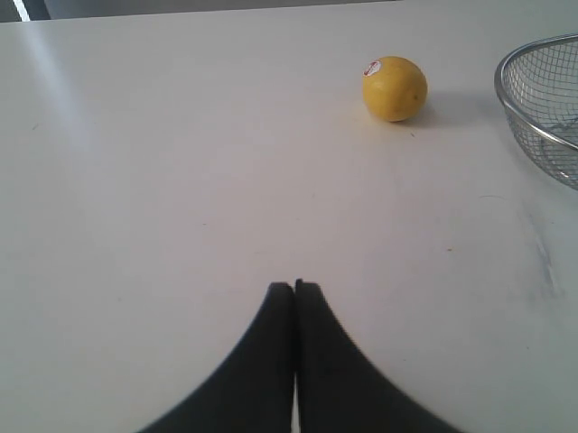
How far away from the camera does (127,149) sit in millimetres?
393

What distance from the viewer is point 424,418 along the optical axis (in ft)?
0.20

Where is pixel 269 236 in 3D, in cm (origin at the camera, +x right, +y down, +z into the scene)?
(-1.2, 2.8, 30.8)

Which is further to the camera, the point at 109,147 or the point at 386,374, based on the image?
the point at 109,147

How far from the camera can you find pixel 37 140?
0.41 metres

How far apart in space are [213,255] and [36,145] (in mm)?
220

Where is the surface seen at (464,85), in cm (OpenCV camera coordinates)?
(18.3, -11.5, 46.3)

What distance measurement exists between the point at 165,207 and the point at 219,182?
0.05 metres

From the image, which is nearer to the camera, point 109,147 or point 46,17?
point 109,147

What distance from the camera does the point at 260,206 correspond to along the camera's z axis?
0.33 meters

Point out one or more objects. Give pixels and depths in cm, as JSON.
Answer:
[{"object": "sticker", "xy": [372, 68], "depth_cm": 39.9}, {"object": "lemon", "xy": [397, 90], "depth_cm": 38.2}, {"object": "basket", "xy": [542, 90], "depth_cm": 40.0}]

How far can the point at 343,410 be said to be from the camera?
6.4cm

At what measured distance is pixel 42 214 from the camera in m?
0.33

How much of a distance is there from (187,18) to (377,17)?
0.855ft

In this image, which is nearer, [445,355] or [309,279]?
[445,355]

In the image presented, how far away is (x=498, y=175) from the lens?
1.163ft

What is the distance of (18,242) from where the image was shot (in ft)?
1.01

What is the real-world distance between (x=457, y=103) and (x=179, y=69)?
0.30m
